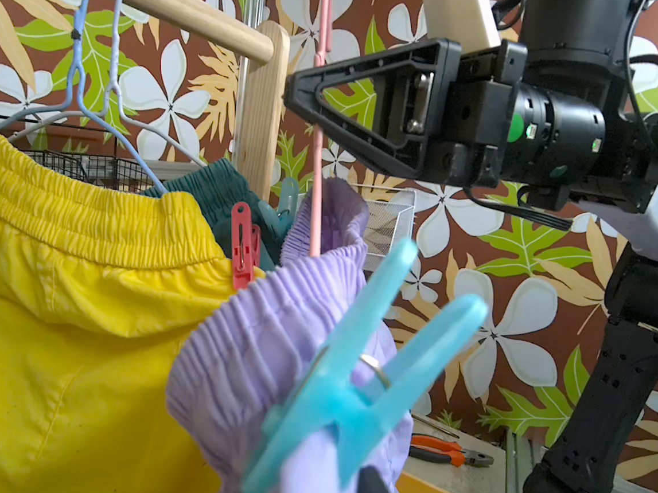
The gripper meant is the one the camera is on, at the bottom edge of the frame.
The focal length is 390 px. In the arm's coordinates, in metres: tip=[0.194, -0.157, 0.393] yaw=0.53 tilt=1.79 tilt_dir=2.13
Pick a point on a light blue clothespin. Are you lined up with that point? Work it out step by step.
Light blue clothespin: at (336, 401)
Where the gripper would land if lowered straight down: (317, 485)
Offset right in the picture: about 0.001 m
Offset up in the picture: about -0.004 m
Picture right, in the arm's axes = (cos(yaw), sin(yaw)) = (cos(0.53), sin(0.53)) = (0.863, 0.506)
Picture up, in the arm's axes = (-sin(yaw), cos(yaw)) = (-0.506, 0.863)
Move = offset right * picture right + offset up * picture up = 0.001 * (0.863, 0.506) + (-0.004) * (-0.506, 0.863) = (0.003, -0.003) m
Goal = tip + move = (0.194, -0.157) + (0.003, -0.003) = (0.197, -0.160) m
Distance to move = sqrt(0.003^2 + (-0.003)^2) = 0.004 m
Lined up (within 0.02 m)? 0.004 < 0.02, so yes
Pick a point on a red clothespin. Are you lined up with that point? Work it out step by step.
Red clothespin: at (244, 231)
Where the gripper would land if lowered straight down: (317, 485)
Offset right in the picture: about -0.049 m
Offset up in the picture: about 0.163 m
Picture right, in the arm's axes = (cos(yaw), sin(yaw)) = (cos(0.53), sin(0.53)) = (0.863, 0.506)
Picture up, in the arm's axes = (-sin(yaw), cos(yaw)) = (-0.506, 0.863)
Move = offset right * picture right + offset up * picture up = -0.049 * (0.863, 0.506) + 0.163 * (-0.506, 0.863) = (-0.125, 0.116) m
Goal = tip + move = (0.194, -0.157) + (-0.125, 0.116) = (0.069, -0.041) m
Distance to move = sqrt((-0.125)^2 + 0.116^2) = 0.171 m
Lined up (within 0.02 m)? 0.171 >= 0.02, so no
